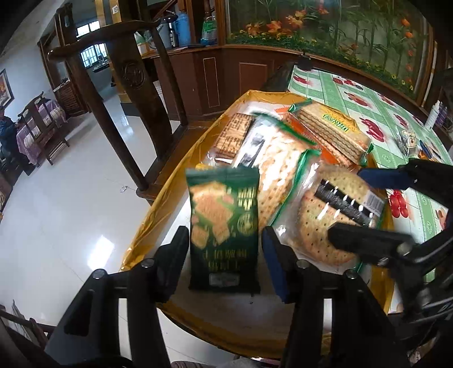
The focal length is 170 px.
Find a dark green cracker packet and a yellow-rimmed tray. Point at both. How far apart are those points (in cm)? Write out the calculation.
Dark green cracker packet: pixel (224, 226), depth ≈ 11.3 cm
Yellow-rimmed tray: pixel (147, 226), depth ≈ 11.3 cm
Difference in the image plane ≈ 5.5 cm
Depth difference = 11.3 - 11.3 = 0.0 cm
Straight-line distance = sqrt(difference in the image plane^2 + depth difference^2) = sqrt(5.5^2 + 0.0^2) = 5.5 cm
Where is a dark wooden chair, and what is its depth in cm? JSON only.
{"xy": [136, 93], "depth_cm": 40.9}
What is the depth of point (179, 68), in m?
1.146
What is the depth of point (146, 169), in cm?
124.6
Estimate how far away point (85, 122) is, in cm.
204.9
